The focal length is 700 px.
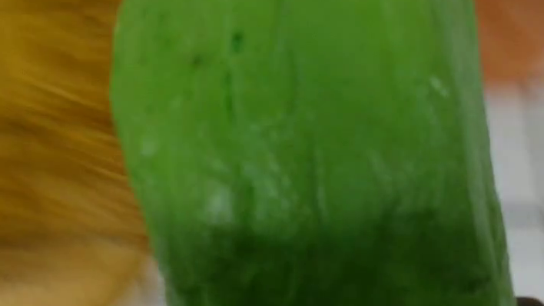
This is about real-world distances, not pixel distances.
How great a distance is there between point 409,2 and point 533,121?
6.95 inches

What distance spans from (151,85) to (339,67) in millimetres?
22

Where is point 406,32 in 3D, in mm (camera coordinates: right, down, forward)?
(16, -14, 80)

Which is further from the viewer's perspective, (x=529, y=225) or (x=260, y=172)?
(x=529, y=225)

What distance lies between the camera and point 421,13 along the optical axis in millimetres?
82

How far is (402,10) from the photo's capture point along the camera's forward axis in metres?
0.08

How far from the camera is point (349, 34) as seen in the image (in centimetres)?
7.9

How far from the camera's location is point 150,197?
0.278 feet

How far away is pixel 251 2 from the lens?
0.08 m

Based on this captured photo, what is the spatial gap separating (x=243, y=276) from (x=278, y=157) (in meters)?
0.01

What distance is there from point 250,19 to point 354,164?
2.0 cm

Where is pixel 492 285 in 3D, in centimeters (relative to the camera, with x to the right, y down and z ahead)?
(2.8, 1.7, 8.5)

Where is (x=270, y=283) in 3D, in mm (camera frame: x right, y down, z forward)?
(0, 15, 79)

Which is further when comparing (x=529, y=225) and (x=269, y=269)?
(x=529, y=225)

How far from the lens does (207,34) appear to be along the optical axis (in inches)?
3.16

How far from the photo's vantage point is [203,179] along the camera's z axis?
8.0cm

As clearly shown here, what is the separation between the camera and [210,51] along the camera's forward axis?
0.08 meters

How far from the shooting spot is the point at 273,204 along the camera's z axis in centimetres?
7.8
